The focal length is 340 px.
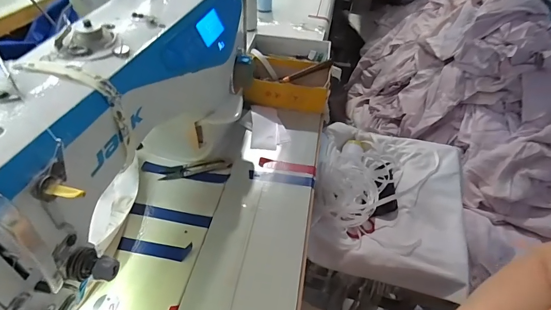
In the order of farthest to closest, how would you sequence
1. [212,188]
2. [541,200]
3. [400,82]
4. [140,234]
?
1. [400,82]
2. [541,200]
3. [212,188]
4. [140,234]

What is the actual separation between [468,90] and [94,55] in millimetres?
1275

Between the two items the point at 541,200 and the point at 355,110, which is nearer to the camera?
the point at 541,200

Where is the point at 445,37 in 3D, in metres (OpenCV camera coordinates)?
(0.618, -0.425, 1.229)

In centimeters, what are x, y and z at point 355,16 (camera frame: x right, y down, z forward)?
(42.7, -73.5, 180.0)

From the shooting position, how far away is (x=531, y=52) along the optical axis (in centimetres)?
115.2

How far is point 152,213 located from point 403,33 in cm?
146.2

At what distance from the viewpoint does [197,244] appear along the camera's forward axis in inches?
15.84

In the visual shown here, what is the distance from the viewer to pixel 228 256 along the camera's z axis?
0.40 metres

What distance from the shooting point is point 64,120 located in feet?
0.73

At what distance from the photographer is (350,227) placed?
2.337 ft

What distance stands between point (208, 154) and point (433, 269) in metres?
0.46

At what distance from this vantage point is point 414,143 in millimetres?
843

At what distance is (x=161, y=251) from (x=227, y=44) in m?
0.26

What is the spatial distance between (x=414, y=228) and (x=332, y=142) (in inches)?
11.85

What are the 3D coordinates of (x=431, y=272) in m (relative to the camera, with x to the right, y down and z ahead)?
(0.286, 0.215, 0.618)

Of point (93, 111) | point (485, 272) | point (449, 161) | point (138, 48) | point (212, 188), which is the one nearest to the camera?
point (93, 111)

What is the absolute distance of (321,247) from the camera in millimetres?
646

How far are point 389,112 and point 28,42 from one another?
1.25 metres

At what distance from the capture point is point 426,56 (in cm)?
132.3

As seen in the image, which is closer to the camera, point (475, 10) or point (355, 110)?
point (475, 10)

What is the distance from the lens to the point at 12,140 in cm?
20.0

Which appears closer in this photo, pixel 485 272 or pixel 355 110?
pixel 485 272
